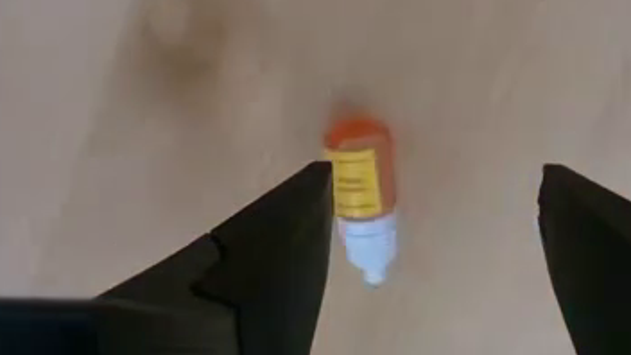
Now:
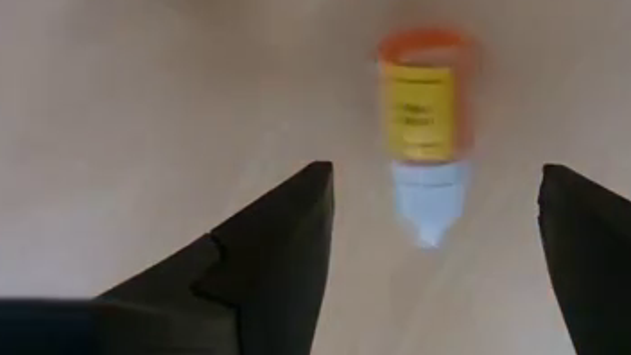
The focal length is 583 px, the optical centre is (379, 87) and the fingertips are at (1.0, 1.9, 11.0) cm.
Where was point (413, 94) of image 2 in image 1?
[349, 170]
